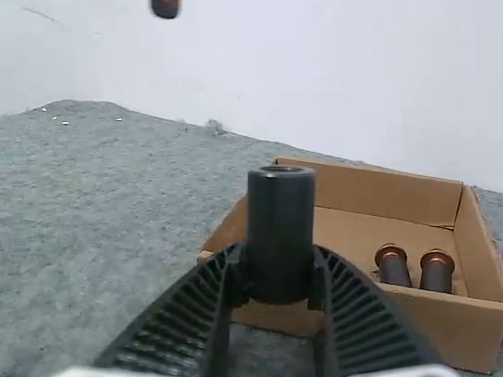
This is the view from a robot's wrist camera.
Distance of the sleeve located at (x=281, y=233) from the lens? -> 11.2 centimeters
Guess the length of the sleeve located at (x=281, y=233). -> 3.8 centimeters
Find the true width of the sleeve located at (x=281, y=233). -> 1.8 centimeters
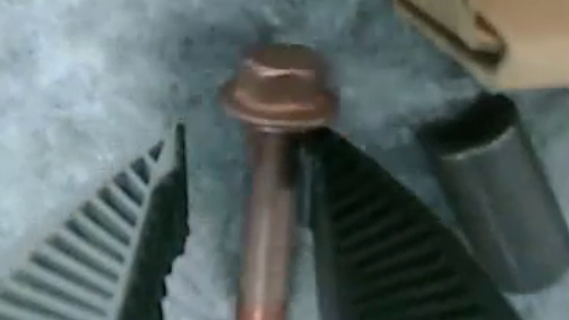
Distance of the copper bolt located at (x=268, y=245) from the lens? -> 12.6 centimeters
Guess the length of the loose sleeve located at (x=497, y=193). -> 3.5 centimeters
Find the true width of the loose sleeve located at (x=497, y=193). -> 1.7 centimeters
